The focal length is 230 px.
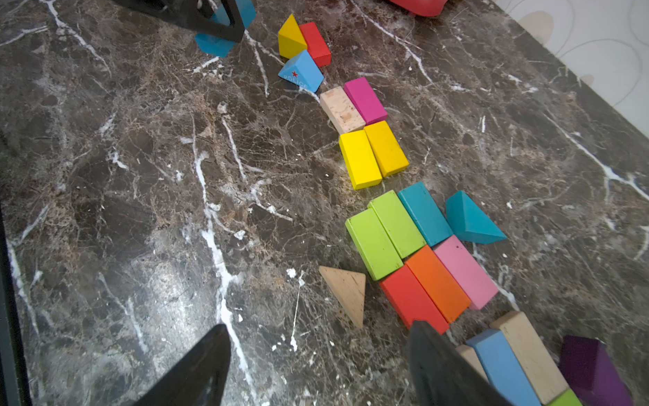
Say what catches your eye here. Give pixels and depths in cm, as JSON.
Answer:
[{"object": "light-blue wedge", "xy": [301, 72], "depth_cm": 28.5}, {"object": "yellow wedge", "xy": [290, 38], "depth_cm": 28.9}, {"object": "magenta brick", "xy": [366, 99], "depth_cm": 28.4}, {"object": "bare-wood wedge", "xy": [347, 292], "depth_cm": 19.5}, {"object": "bare-wood brick", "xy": [342, 110], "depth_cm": 27.6}, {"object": "red brick", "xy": [315, 42], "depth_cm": 30.8}]

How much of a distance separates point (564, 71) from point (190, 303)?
56.3 cm

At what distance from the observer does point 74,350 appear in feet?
0.630

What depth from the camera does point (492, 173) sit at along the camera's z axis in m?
0.280

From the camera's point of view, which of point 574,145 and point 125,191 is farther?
point 574,145

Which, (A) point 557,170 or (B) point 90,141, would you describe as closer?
(B) point 90,141

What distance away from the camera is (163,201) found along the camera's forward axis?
0.239 metres

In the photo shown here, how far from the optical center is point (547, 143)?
0.302 meters

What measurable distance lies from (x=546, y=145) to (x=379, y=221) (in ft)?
0.829

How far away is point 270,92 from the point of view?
295 mm

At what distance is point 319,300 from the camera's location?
0.719 ft

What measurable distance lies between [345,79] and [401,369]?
1.021ft

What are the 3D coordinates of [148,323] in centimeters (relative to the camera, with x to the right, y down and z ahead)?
(-15.5, 9.9, 20.3)

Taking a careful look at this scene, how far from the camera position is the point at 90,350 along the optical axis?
19.3 cm

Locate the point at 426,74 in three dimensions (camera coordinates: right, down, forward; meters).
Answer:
(0.141, -0.167, 0.326)

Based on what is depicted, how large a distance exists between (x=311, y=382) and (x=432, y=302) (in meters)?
0.124

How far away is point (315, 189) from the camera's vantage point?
0.255 m
